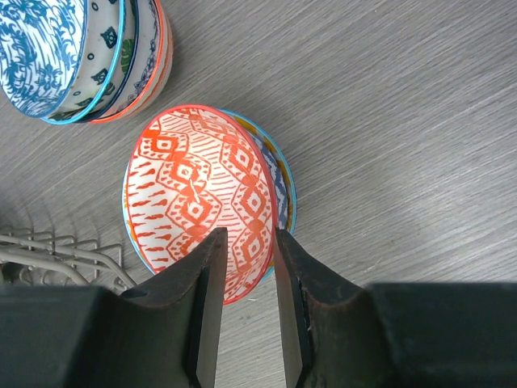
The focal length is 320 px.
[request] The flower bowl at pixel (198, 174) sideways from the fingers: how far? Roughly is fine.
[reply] Left 0.04 m
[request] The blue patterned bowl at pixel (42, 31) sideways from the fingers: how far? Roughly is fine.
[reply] Left 0.15 m
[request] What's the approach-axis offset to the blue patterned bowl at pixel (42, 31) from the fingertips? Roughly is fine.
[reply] 0.16 m
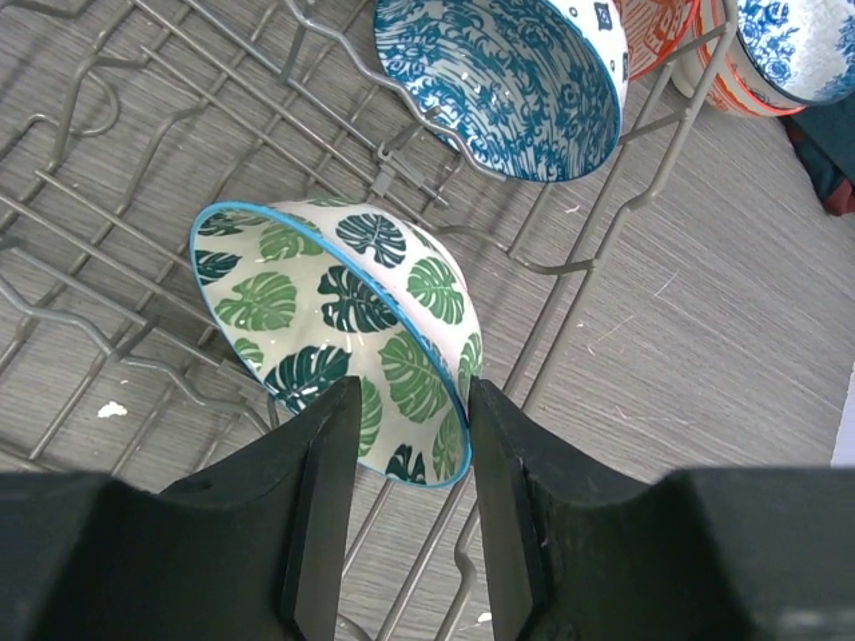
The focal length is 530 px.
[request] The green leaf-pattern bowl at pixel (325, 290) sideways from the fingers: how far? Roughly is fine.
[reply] Left 0.04 m
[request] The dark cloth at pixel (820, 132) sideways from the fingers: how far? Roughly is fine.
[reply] Right 0.31 m
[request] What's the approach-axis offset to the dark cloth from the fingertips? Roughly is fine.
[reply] 0.29 m
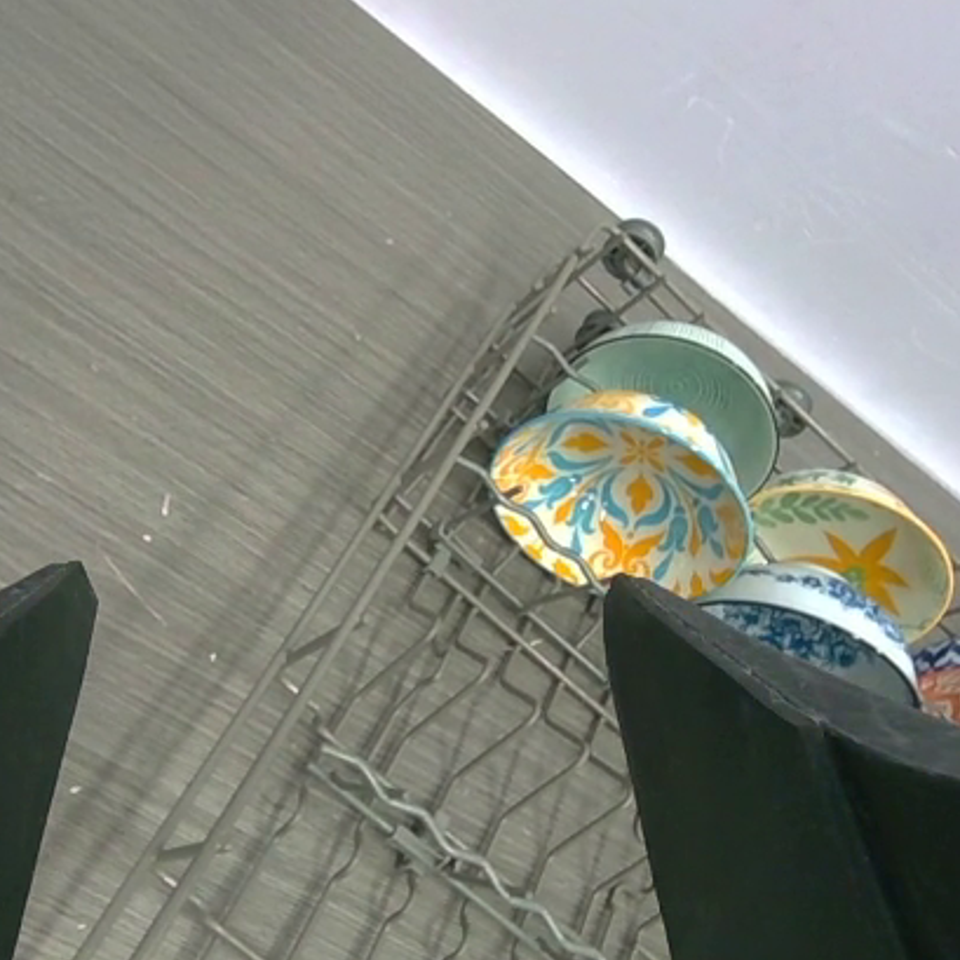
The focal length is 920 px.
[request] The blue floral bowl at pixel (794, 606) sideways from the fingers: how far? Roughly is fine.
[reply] Right 0.20 m
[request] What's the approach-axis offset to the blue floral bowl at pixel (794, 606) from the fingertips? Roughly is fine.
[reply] 0.14 m
